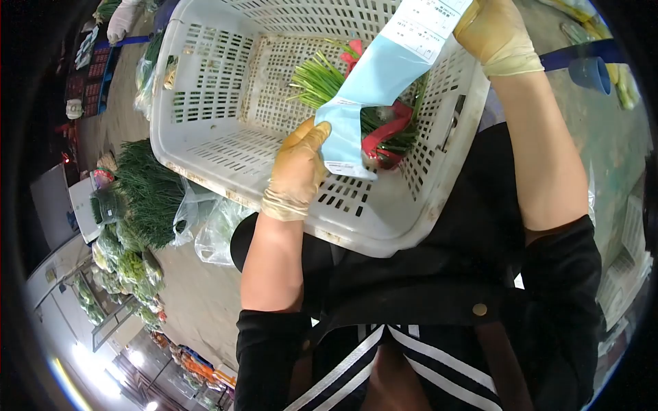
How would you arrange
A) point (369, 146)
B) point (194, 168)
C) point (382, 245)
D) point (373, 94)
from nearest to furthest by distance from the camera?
point (373, 94)
point (382, 245)
point (194, 168)
point (369, 146)

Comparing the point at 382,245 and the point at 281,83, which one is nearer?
the point at 382,245

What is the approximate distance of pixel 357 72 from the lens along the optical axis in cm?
17.2

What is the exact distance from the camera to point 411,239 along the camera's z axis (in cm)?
31.2

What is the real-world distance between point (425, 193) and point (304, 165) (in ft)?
0.64

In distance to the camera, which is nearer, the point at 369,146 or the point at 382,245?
the point at 382,245

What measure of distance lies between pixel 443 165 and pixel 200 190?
23.53 inches

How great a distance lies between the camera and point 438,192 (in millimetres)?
272

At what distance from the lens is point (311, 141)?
232mm

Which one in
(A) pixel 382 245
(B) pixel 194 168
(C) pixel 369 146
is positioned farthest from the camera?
(C) pixel 369 146

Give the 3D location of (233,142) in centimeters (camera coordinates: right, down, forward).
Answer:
(-31.7, -18.2, 56.5)

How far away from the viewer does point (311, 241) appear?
0.36m

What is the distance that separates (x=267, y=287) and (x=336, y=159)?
0.20 metres

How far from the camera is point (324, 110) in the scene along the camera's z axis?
0.25 m

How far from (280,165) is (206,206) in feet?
1.78

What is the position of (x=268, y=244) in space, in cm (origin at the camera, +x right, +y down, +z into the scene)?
(-8.9, 5.3, 25.5)

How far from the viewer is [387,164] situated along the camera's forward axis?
0.61 metres

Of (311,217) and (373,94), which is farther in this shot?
(311,217)

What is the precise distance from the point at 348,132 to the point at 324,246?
196 millimetres

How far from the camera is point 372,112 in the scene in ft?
1.86

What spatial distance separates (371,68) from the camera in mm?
169

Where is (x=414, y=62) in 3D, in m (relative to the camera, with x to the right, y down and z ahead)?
(0.073, -0.134, 0.160)

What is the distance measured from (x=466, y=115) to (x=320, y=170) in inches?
8.52
